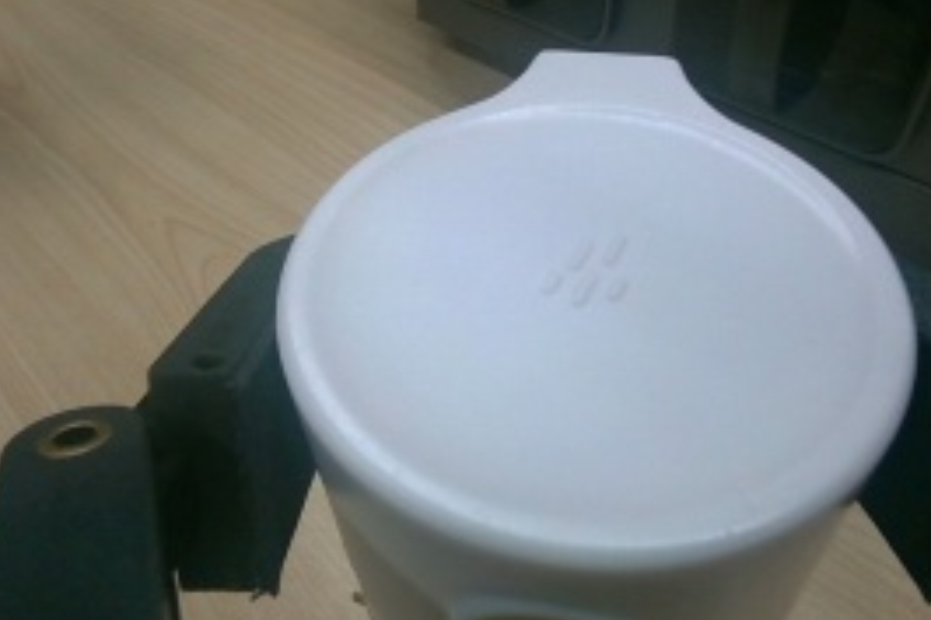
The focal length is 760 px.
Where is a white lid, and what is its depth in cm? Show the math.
Location: (596, 324)
Opposite edges: (366, 160), (825, 510)
Apparent size = √((825 - 366)² + (510 - 160)²) = 577 px
Real size ≈ 5.9 cm
Depth = focal length · real size / apparent size = 760 · 5.9 / 577 = 7.8 cm
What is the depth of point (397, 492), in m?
0.061
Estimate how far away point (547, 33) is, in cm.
32.7
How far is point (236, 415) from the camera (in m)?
0.069
